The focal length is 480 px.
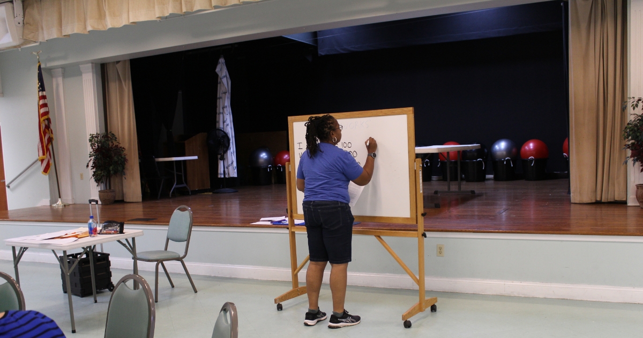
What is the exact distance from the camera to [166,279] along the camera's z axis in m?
4.68

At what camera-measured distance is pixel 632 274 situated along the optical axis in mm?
3344

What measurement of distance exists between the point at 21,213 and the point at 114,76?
2.51m

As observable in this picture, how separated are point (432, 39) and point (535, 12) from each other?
1.87 m

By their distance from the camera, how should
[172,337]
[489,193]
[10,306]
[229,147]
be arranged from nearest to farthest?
1. [10,306]
2. [172,337]
3. [489,193]
4. [229,147]

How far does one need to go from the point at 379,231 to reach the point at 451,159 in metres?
5.83

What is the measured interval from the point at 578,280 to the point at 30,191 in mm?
8135

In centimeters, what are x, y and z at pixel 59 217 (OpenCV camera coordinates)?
(-335, 61, 611)

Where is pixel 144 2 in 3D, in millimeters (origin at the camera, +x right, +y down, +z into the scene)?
(-1978, -1858, 5336)

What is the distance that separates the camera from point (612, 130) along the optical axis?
16.4 feet

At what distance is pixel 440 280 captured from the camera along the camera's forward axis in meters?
3.82

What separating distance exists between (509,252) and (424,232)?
0.87 meters

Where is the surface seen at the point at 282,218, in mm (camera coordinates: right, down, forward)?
(-379, 479, 4664)

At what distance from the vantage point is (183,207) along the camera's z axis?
425 cm

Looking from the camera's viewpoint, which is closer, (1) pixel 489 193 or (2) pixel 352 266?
(2) pixel 352 266

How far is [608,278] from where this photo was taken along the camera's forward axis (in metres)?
3.40

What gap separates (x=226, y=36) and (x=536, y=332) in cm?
496

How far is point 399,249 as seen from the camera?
3.93 m

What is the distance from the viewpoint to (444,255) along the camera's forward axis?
3822mm

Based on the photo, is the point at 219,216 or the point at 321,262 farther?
the point at 219,216

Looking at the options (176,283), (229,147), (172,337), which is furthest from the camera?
(229,147)

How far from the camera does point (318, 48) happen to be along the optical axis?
34.1ft

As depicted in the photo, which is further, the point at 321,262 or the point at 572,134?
the point at 572,134
